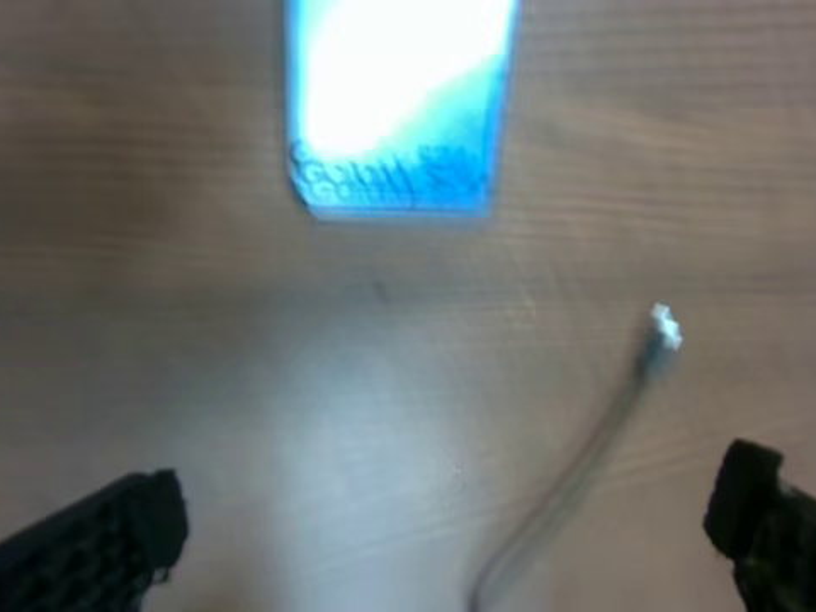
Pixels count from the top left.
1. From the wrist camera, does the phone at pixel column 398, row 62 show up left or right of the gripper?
Going by the photo, left.
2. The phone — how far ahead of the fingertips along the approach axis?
145 mm.
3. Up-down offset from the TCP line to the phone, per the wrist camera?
The phone is 64 mm up.
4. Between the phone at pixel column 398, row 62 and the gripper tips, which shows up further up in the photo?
In the photo, the phone at pixel column 398, row 62 appears further up.
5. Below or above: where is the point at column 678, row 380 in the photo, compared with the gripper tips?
In the photo, the point at column 678, row 380 is above the gripper tips.
